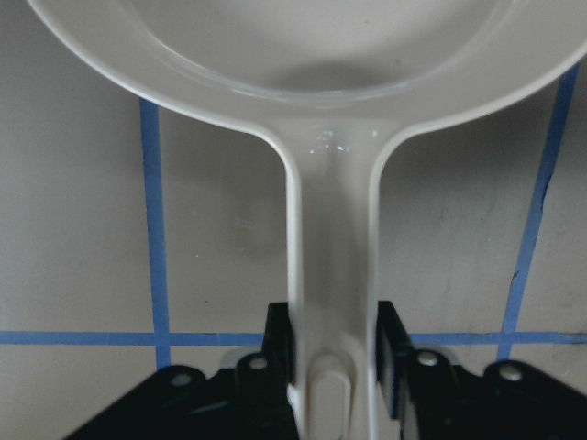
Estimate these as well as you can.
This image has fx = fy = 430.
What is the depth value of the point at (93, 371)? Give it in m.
0.286 meters from the camera.
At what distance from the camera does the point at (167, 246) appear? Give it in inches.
It's about 10.3 inches away.
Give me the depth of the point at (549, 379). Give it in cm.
Its depth is about 10.1 centimeters.
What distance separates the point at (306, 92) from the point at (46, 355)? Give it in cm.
About 24.0 centimeters.
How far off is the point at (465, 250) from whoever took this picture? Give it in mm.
I'd estimate 278 millimeters.
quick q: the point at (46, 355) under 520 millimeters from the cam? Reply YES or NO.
YES
